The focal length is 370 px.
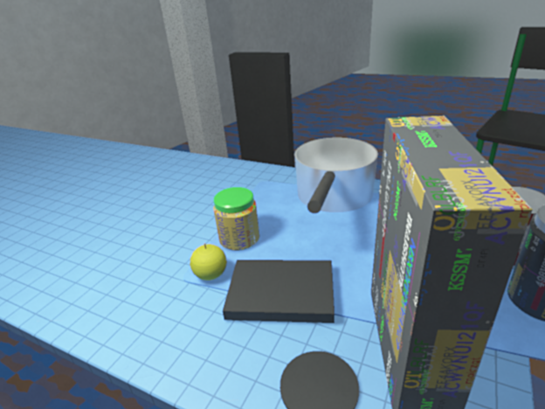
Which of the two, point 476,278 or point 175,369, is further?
point 175,369

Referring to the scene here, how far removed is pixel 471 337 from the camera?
0.314 m

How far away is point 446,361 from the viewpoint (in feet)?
1.090

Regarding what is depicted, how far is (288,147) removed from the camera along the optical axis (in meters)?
1.795

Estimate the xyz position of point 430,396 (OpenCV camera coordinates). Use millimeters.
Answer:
(153, 186, 361)

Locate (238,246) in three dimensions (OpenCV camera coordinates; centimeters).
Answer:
(-6.1, 7.3, 65.6)

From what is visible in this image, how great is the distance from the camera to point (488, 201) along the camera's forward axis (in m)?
0.257

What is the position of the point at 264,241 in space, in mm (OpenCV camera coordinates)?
(-15, 69, 687)

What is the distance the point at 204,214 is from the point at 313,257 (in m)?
0.271

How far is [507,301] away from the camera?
52.4cm

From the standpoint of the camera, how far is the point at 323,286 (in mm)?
549

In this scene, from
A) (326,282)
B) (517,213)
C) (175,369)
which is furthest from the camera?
(326,282)

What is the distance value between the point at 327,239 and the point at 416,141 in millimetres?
349

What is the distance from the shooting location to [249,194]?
649mm

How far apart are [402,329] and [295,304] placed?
194 millimetres

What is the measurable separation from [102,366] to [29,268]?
0.303 metres

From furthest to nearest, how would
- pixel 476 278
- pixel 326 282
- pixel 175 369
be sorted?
pixel 326 282
pixel 175 369
pixel 476 278

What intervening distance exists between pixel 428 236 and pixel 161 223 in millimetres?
611

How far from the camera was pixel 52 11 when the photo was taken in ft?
7.049

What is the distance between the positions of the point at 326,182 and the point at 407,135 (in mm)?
276

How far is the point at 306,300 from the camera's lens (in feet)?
1.732

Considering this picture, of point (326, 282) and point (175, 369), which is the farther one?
point (326, 282)
